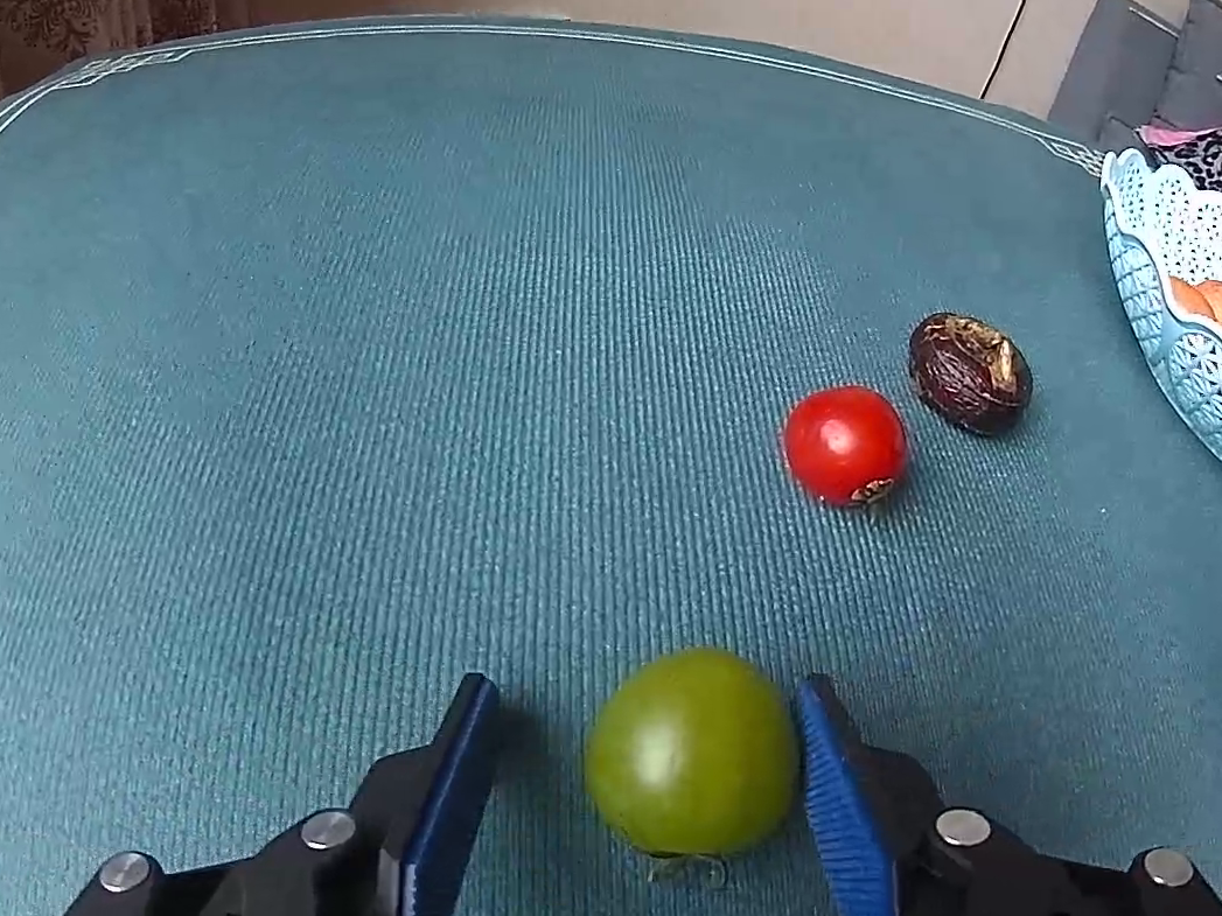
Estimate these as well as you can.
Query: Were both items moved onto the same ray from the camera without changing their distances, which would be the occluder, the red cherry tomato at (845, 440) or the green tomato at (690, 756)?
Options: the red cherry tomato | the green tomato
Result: the green tomato
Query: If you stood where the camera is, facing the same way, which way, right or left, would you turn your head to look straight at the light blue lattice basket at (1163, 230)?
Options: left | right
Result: right
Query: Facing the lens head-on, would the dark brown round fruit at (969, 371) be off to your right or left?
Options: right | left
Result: left
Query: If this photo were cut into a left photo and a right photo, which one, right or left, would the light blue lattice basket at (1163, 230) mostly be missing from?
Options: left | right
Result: left
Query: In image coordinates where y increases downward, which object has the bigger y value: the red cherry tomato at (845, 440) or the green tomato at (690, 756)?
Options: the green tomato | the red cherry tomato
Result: the green tomato
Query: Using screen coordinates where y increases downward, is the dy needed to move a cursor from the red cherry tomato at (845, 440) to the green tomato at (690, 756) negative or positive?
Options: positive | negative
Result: positive
